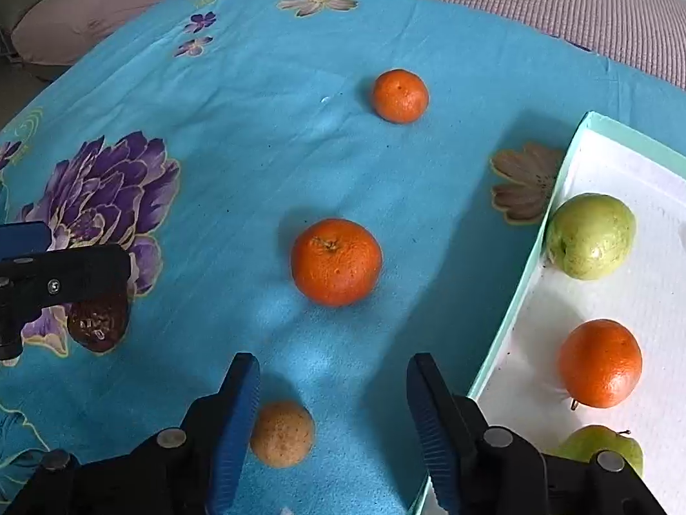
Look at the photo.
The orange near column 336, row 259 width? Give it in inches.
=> About 1.5 inches.
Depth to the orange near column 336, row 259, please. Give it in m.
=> That's 0.158 metres.
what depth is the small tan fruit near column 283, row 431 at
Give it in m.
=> Estimated at 0.133 metres.
